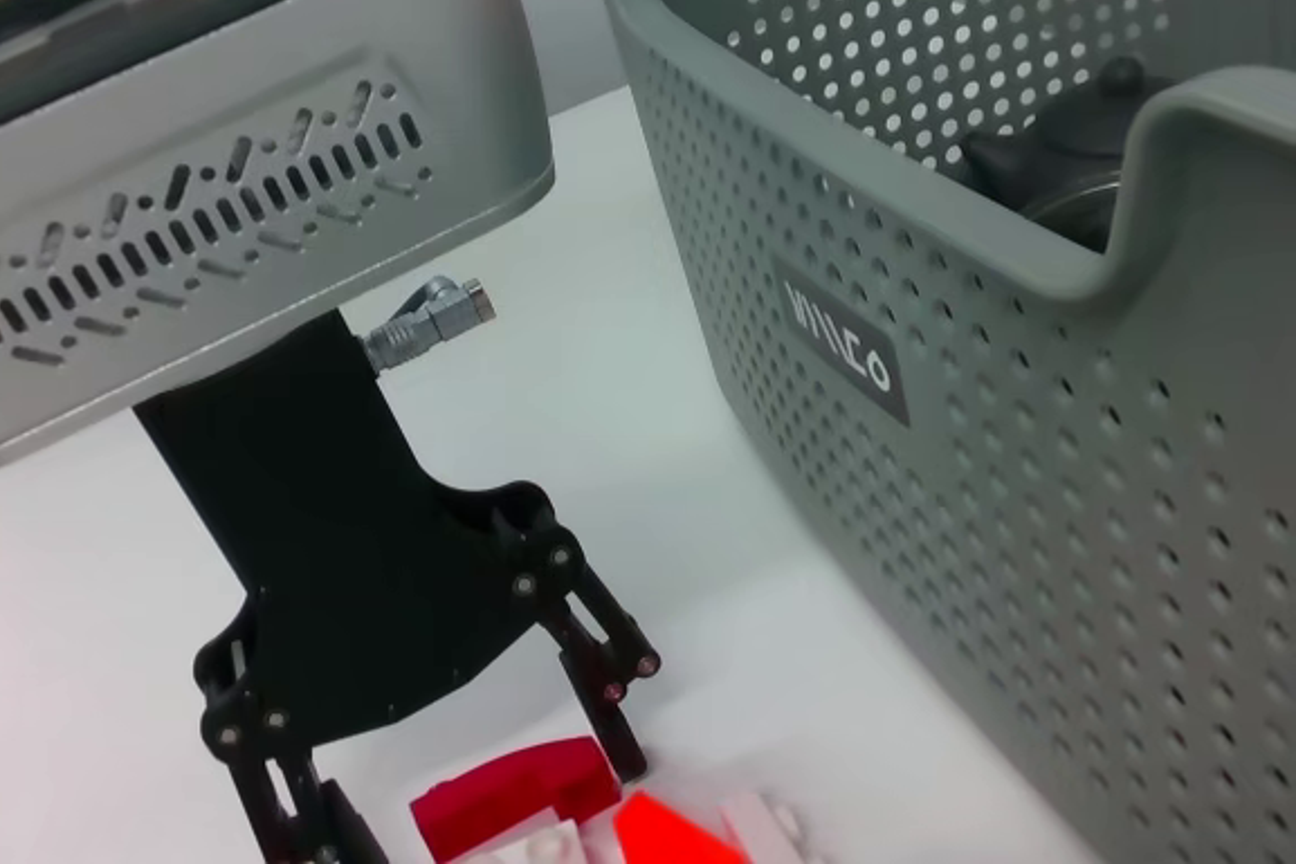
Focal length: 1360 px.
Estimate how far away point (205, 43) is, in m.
0.187
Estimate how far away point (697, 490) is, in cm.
42.6
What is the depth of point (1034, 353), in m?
0.214
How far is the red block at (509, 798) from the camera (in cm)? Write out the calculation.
Physical size ≈ 4.8 cm
Opposite edges: (419, 826), (610, 768)
Size in pixels = sqrt((610 - 419)^2 + (826 - 768)^2) = 200 px
Depth = focal length * physical size / size in pixels = 1360 * 4.8 / 200 = 32.6 cm
